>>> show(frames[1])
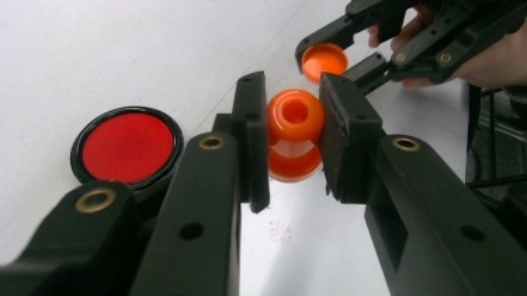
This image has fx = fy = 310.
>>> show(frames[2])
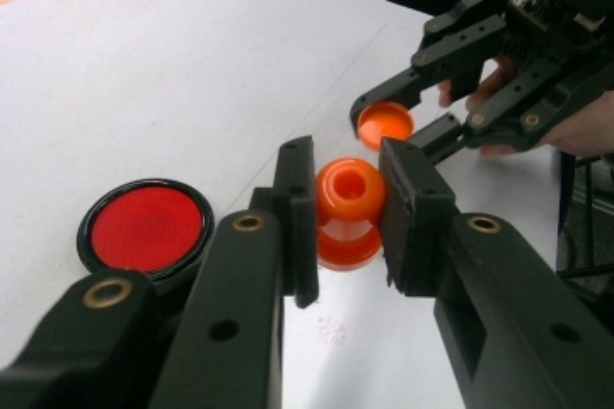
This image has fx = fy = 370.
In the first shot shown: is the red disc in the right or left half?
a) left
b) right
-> a)
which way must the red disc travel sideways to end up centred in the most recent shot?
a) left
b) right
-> b)
